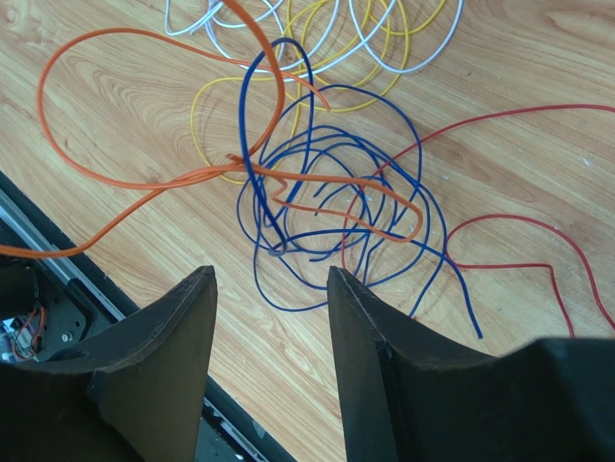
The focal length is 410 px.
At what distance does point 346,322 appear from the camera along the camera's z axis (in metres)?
0.111

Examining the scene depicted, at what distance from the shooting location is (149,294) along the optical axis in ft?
1.272

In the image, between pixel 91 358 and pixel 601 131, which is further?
pixel 601 131

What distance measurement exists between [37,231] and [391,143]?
413 mm

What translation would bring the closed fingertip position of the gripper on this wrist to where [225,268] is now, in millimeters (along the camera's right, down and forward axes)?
(-57, 16, 201)

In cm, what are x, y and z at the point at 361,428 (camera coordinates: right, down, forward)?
(1.2, 4.4, 9.4)

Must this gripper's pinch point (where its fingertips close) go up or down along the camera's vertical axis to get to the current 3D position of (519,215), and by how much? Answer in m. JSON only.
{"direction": "up", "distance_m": 0.026}

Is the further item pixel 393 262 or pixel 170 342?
pixel 393 262

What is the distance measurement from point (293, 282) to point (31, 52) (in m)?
0.391

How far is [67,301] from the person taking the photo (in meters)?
0.421

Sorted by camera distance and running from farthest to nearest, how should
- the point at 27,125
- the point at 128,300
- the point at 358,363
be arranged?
the point at 27,125, the point at 128,300, the point at 358,363

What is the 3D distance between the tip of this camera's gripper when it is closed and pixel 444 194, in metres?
0.170

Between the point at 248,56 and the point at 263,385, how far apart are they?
0.270 metres

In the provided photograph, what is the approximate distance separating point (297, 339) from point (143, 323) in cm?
24.9

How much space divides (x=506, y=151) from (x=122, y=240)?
1.112 ft

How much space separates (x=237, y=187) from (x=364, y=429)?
269mm

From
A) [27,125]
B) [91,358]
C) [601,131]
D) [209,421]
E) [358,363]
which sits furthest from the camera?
[27,125]

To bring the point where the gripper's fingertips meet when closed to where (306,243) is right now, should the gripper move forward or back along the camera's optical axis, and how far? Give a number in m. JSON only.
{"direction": "forward", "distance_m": 0.170}

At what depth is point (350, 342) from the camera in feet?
0.346

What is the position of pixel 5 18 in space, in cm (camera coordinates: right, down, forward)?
(-34.6, -24.3, 43.9)

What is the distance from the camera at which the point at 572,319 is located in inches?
10.12

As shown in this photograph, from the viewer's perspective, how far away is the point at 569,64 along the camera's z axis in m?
0.246

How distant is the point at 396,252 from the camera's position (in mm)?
293

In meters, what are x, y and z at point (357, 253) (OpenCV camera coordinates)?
(0.036, 0.016, 0.303)

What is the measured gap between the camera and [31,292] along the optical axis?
1.398ft

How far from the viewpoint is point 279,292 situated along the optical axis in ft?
1.089

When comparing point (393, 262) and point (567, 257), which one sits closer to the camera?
point (567, 257)
